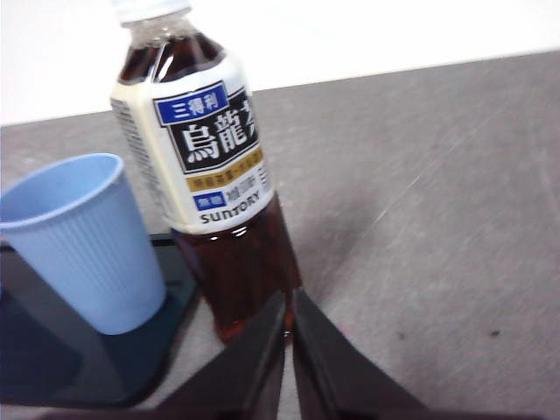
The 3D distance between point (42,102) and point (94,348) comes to twenty-six inches.
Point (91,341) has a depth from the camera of eleven inches.
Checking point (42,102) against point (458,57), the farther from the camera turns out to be point (42,102).
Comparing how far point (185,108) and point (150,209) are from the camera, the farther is point (150,209).
